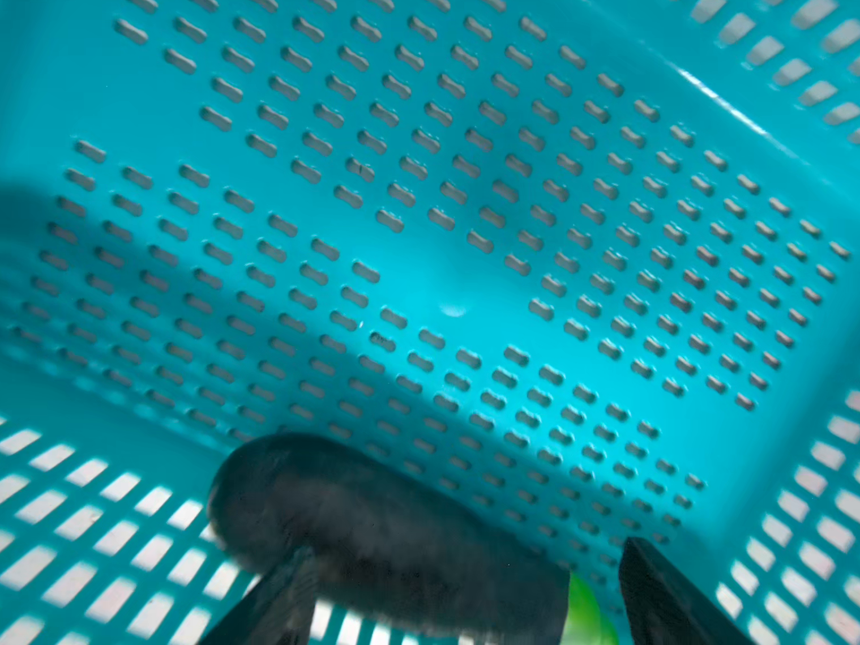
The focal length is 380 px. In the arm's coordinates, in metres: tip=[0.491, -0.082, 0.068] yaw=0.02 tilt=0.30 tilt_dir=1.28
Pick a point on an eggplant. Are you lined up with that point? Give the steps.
Eggplant: pixel (384, 530)
Where the gripper would land: (450, 450)
Gap right in the image ≈ -0.024 m
Gap up in the image ≈ -0.017 m
Image right, in the arm's axes = (cos(yaw), sin(yaw)) = (cos(0.02), sin(0.02)) = (1.000, 0.020)
Image up, in the arm's axes = (-sin(yaw), cos(yaw)) = (-0.020, 1.000)
Move = gap right × image right + gap up × image up = -0.024 × (1.000, 0.020) + (-0.017) × (-0.020, 1.000) = (-0.024, -0.017) m
Target = tip + move = (0.491, -0.082) + (-0.024, -0.017) = (0.467, -0.099) m
Length of the move = √((-0.024)² + (-0.017)²) = 0.029 m
Lined up (within 0.02 m)? 0.029 ≥ 0.02, so no
